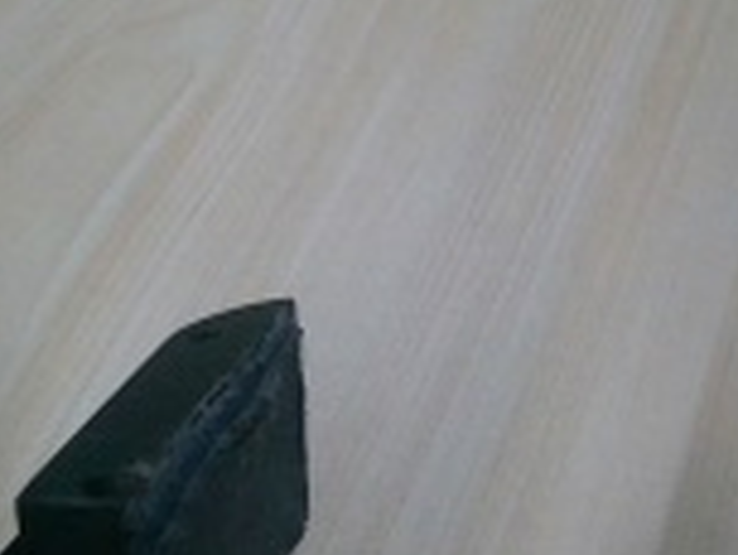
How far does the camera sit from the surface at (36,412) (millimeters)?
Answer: 194 millimeters.
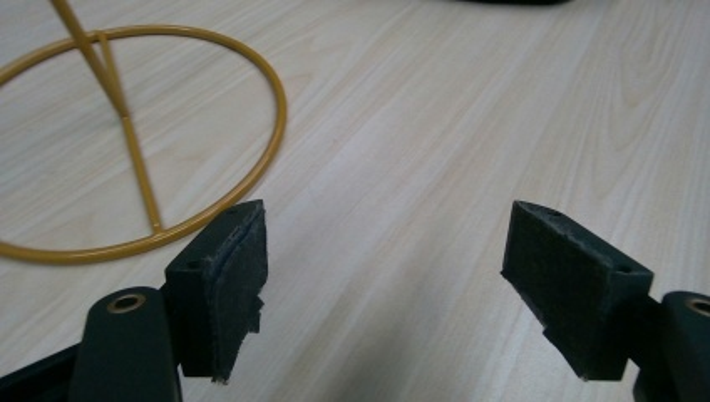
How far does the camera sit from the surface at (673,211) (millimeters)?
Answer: 177 millimeters.
